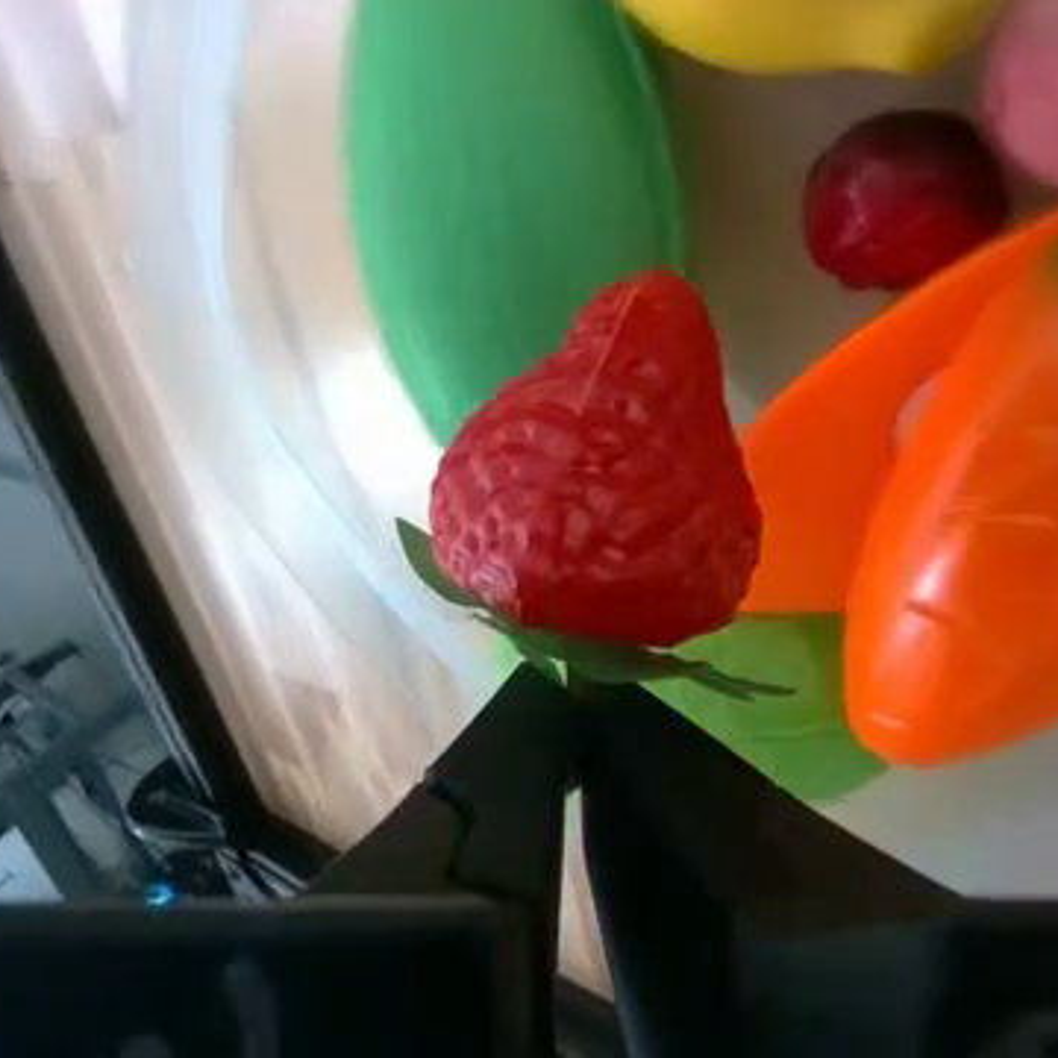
Q1. Give me the range from the camera to the red strawberry seen at column 595, row 512. Measure in inches. A rough figure will do. Write numbers in words.
A1. four inches

Q2. would the red strawberry seen at column 595, row 512 be more than 0.62 inches across
Return a boolean.
A2. true

